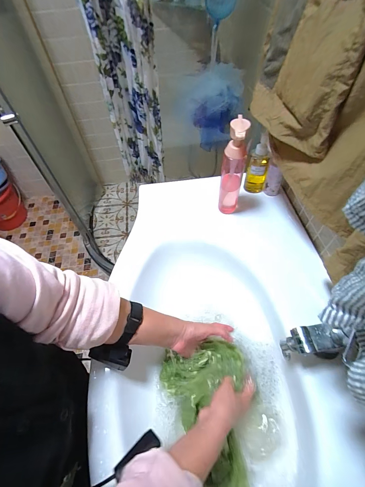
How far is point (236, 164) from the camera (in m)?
0.537
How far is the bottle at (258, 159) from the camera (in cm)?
63.4
